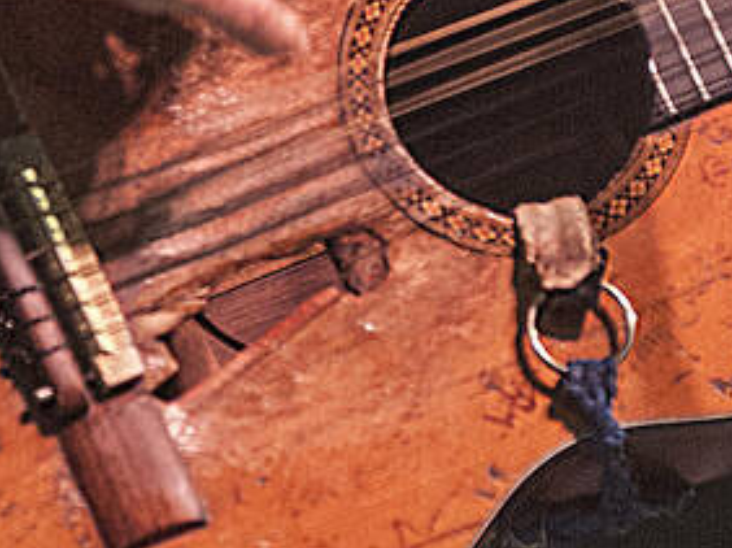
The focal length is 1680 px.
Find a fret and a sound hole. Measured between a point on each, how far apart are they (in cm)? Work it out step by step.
Fret: pixel (652, 63), depth ≈ 54.4 cm
Sound hole: pixel (517, 84), depth ≈ 56.9 cm
Gap across the image ≈ 4.4 cm
Depth gap = 56.9 - 54.4 = 2.5 cm
Total distance = sqrt(gap across the image^2 + depth gap^2) = sqrt(4.4^2 + 2.5^2) = 5.1 cm
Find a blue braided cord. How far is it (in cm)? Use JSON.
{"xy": [616, 473], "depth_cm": 53.7}
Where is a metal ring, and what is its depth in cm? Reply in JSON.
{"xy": [606, 320], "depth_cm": 52.8}
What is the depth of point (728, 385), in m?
0.533
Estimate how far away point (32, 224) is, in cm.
50.3
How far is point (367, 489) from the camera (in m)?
0.510
